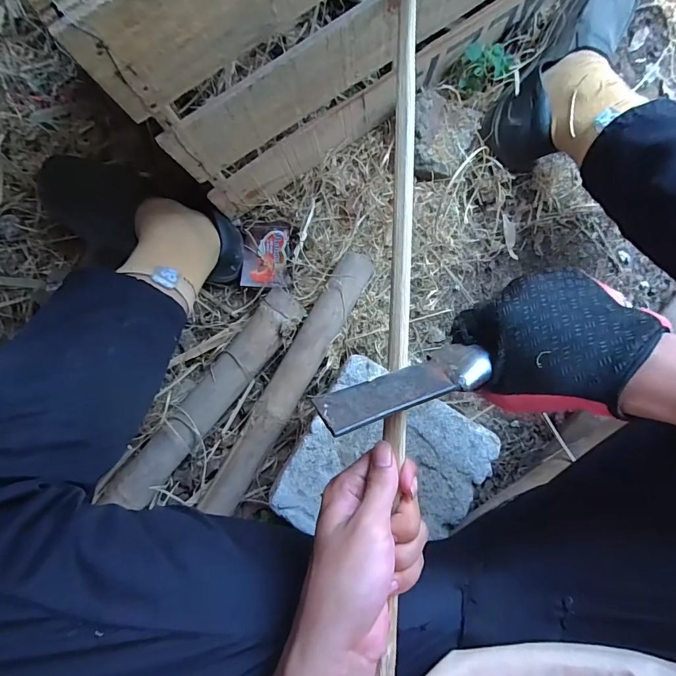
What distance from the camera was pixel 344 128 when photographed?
1.683 feet

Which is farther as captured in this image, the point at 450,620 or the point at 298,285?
the point at 298,285

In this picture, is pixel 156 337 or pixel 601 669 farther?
pixel 156 337

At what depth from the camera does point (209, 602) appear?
25.5cm

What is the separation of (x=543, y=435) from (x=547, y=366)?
318mm

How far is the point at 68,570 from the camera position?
22.9cm

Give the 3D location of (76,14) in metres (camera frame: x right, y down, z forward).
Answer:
(-0.148, -0.183, 0.227)

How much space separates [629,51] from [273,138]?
1.720 feet

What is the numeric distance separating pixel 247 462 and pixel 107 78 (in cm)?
41.8

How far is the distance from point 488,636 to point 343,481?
15.2 cm

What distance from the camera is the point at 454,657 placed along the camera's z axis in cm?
27.0

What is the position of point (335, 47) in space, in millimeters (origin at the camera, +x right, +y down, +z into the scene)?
(-2, -262, 363)

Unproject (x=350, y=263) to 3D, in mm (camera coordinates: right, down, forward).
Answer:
(16, -96, 522)

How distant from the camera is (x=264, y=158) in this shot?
1.576 feet

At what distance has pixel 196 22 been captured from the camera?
0.270 metres

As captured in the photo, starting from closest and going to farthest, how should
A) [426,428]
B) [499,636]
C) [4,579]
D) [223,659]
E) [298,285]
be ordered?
[4,579], [223,659], [499,636], [426,428], [298,285]

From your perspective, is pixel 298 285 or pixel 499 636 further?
pixel 298 285

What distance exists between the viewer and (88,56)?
0.248 m

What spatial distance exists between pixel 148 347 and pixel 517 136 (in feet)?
1.597

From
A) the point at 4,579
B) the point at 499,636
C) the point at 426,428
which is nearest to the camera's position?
the point at 4,579

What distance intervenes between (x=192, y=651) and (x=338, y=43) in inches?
18.71

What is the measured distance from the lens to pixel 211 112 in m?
0.356

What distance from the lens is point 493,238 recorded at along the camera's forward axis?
53.3 cm
